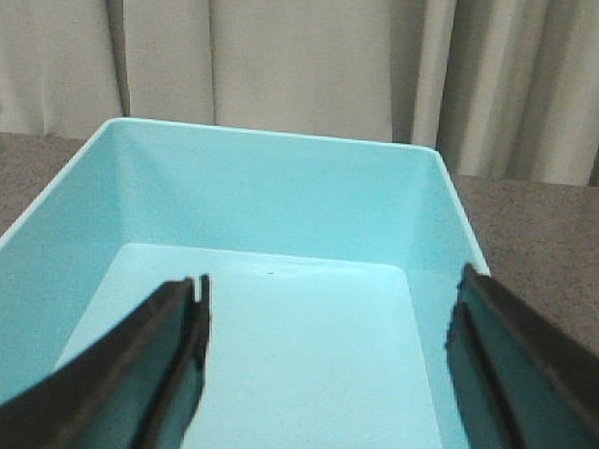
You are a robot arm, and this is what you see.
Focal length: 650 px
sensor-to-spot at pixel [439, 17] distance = 598 mm.
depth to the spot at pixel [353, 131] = 669 mm.
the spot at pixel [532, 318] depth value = 97 mm.
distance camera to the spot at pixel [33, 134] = 685 mm.
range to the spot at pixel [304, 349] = 420 mm.
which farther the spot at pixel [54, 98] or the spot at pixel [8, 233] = The spot at pixel [54, 98].
